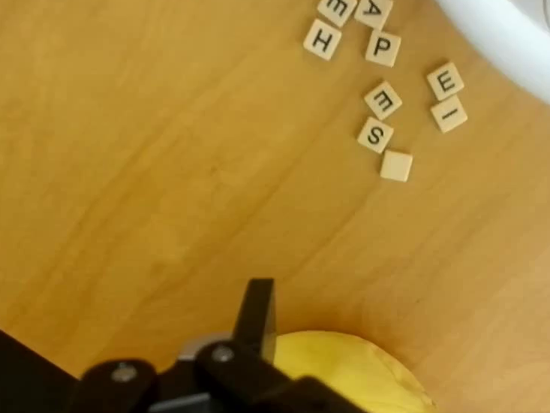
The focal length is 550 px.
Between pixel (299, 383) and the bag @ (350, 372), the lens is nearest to pixel (299, 383).
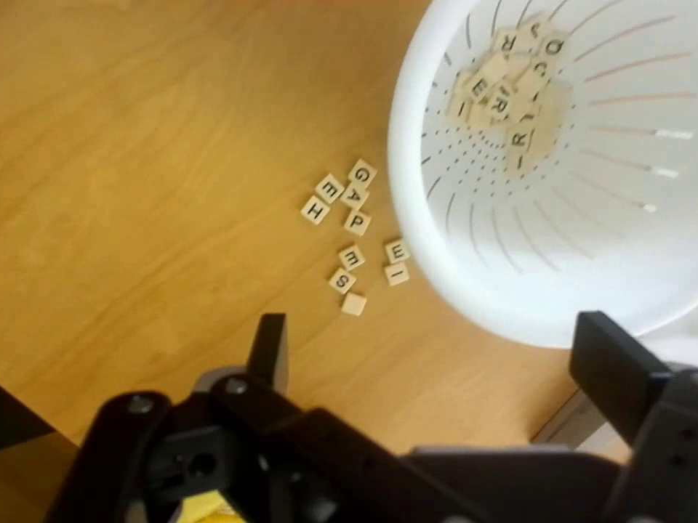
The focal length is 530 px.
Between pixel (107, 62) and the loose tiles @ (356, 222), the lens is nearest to pixel (107, 62).
